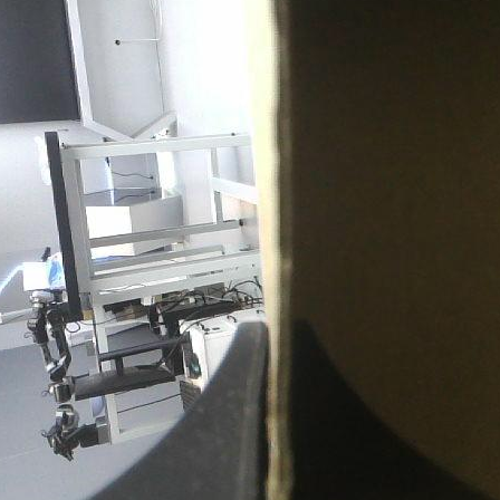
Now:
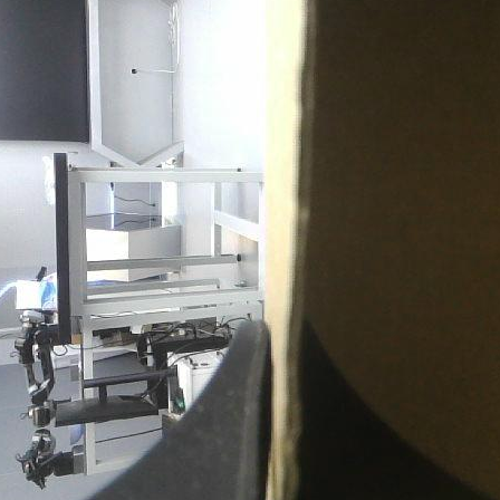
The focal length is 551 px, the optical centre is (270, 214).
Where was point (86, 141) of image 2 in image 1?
[76, 118]
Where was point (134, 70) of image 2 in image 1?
[118, 42]
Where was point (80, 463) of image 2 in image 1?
[105, 433]
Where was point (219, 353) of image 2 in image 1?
[229, 317]
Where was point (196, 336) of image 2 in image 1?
[206, 302]
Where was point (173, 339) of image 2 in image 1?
[183, 307]
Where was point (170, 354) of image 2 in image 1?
[181, 322]
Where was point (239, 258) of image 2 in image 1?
[241, 223]
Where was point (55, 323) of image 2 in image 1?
[65, 301]
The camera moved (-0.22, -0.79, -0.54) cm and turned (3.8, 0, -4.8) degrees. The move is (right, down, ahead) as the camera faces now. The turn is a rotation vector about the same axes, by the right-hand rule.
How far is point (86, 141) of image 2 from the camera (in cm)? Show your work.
In image 1: (76, 118)
Lens distortion: small
Corrected for the turn = (76, 118) rotated by (-3.8, 0, 4.8) degrees = (85, 140)
Shift in x = 85 - 86 = -1 px, too small to triangulate
Depth ≈ 453.1 cm
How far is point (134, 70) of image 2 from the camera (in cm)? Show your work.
In image 1: (118, 42)
Lens distortion: small
Corrected for the turn = (118, 42) rotated by (-3.8, 0, 4.8) degrees = (134, 70)
Shift in x = 134 - 134 = 0 px, too small to triangulate
Depth ≈ 454.1 cm
